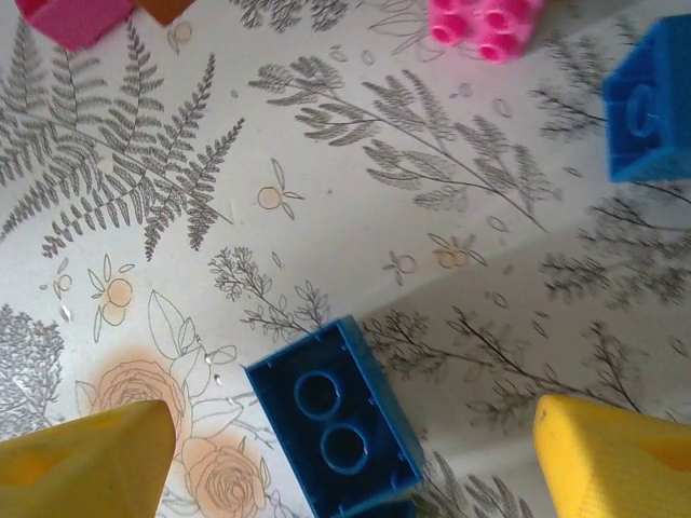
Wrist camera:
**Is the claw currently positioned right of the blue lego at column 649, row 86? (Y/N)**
N

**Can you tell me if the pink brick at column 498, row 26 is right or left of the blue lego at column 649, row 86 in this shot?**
left

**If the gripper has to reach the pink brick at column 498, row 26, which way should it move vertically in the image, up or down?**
up

